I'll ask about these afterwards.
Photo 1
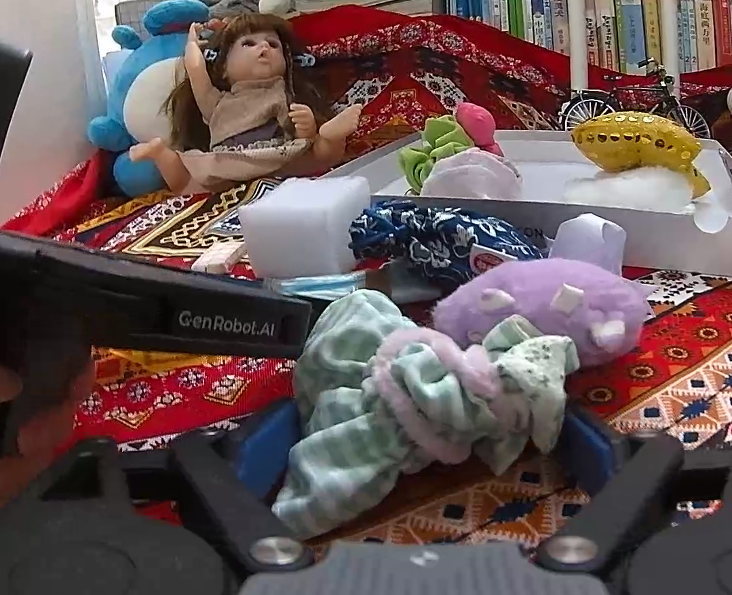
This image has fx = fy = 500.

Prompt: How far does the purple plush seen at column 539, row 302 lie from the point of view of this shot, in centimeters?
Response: 15.1 centimetres

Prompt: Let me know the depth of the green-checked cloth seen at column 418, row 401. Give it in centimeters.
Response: 11.9 centimetres

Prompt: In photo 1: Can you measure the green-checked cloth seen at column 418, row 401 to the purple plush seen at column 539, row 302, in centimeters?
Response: 5.7 centimetres

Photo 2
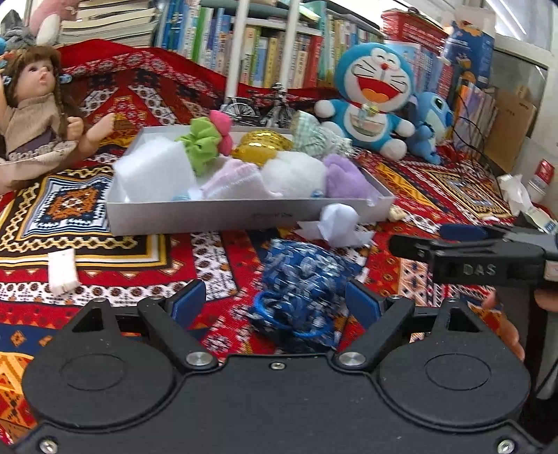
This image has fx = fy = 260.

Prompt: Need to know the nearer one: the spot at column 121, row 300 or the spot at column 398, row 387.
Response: The spot at column 398, row 387

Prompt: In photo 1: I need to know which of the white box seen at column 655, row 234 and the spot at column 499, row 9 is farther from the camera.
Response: The spot at column 499, row 9

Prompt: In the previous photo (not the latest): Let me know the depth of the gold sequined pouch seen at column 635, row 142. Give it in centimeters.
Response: 25.4 centimetres

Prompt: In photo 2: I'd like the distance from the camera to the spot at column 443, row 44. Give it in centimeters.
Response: 56.0 centimetres

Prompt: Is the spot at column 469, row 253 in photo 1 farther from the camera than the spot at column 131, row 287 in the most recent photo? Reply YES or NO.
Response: YES

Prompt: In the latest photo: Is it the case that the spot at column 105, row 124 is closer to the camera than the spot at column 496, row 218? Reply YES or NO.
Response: YES

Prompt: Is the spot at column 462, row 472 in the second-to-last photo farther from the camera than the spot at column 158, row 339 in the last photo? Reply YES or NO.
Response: YES

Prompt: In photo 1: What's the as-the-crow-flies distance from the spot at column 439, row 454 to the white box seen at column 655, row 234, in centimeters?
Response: 18.3 centimetres

